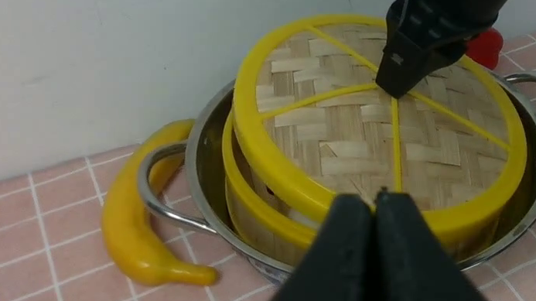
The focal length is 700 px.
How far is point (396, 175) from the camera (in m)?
0.455
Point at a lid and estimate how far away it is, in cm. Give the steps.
Location: (335, 139)
Edges: (233, 111), (523, 130)
Apparent span = √((523 − 233)² + (130 − 111)²) = 291 px
Physical span ≈ 21.1 cm
Depth = focal length × physical span / apparent span = 700 × 21.1 / 291 = 50.8 cm
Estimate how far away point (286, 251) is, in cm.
44.3
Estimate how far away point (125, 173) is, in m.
0.549
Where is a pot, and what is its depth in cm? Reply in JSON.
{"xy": [201, 147], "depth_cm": 51.3}
